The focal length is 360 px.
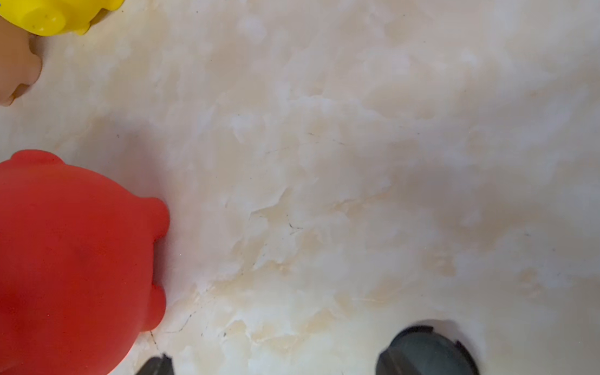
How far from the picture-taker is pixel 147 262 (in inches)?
8.02

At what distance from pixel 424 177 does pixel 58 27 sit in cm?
28.5

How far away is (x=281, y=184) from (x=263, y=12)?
106 mm

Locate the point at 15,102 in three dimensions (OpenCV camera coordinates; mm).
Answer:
(-302, -84, 361)

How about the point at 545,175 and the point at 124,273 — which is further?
the point at 124,273

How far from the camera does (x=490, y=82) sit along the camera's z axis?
0.16 m

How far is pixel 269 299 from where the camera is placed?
19.5 centimetres

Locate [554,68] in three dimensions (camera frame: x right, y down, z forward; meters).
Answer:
(0.102, -0.045, 0.153)

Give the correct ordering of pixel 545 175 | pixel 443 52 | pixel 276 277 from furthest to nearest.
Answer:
pixel 276 277, pixel 443 52, pixel 545 175

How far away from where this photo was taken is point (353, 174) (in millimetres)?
184

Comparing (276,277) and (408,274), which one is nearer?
(408,274)

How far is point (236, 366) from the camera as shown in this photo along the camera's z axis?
19.8cm

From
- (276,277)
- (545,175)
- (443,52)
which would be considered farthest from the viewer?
(276,277)

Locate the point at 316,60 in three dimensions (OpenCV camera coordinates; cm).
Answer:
(0.9, -6.7, 20.3)

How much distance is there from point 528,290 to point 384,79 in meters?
0.10

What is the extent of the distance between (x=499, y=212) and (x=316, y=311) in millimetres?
92

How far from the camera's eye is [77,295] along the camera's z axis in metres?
0.17

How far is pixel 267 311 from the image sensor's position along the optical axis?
19.5 cm

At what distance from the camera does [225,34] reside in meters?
0.24

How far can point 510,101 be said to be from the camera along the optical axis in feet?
0.52

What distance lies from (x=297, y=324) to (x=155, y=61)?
0.672ft

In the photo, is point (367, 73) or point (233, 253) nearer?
point (367, 73)

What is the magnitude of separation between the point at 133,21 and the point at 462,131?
26.5 centimetres
